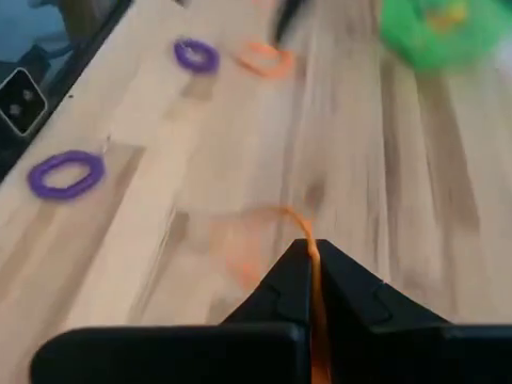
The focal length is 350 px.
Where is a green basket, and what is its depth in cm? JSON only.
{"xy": [432, 49], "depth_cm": 39.0}
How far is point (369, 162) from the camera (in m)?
0.333
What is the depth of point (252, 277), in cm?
25.5
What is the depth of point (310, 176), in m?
0.314
